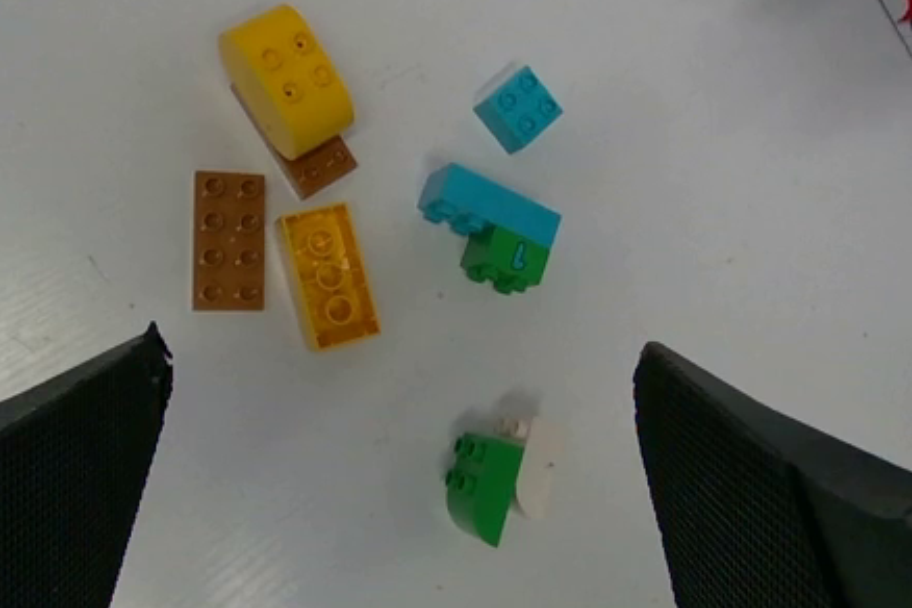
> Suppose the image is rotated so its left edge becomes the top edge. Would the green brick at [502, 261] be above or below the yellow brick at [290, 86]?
below
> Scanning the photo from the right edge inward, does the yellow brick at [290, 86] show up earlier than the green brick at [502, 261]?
no
